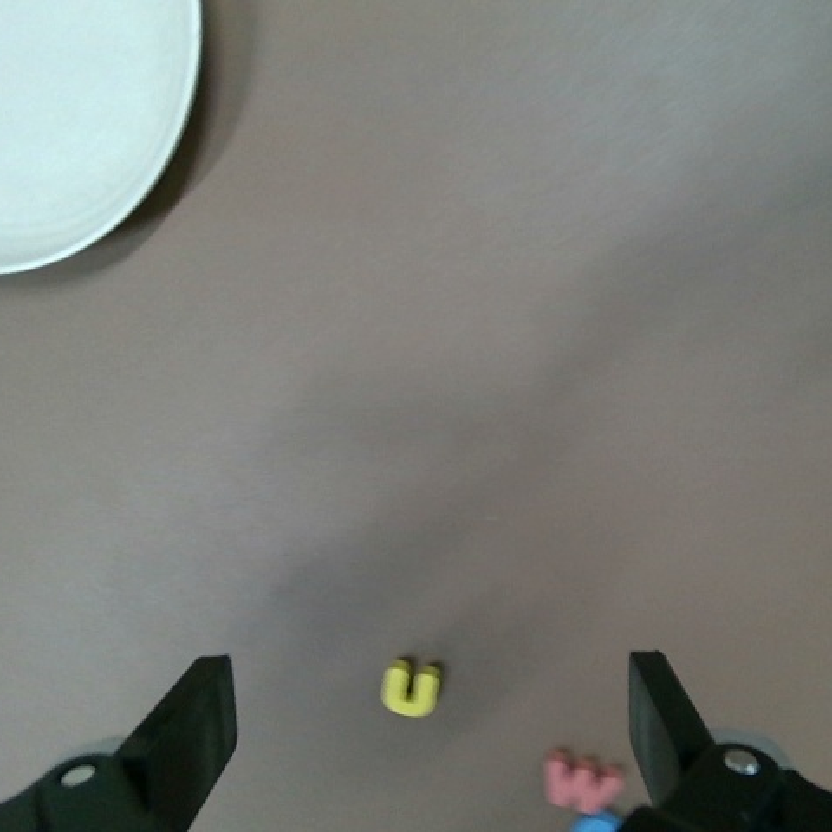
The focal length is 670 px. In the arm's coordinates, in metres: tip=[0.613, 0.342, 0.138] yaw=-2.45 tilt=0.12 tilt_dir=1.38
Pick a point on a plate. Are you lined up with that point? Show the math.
Plate: pixel (54, 103)
Where the gripper would land: (479, 489)
Gap right in the picture ≈ -0.175 m
Gap up in the picture ≈ 0.167 m
Picture right, in the arm's axes = (cos(yaw), sin(yaw)) = (cos(-2.45), sin(-2.45)) = (-0.770, -0.638)
Picture up, in the arm's axes = (-sin(yaw), cos(yaw)) = (0.638, -0.770)
Move = gap right × picture right + gap up × picture up = -0.175 × (-0.770, -0.638) + 0.167 × (0.638, -0.770) = (0.241, -0.017) m
New position = tip + move = (0.613, 0.342) + (0.241, -0.017) = (0.854, 0.325) m
Length of the move = √(0.241² + (-0.017)²) = 0.242 m
Lined up (within 0.02 m)? 0.242 ≥ 0.02, so no
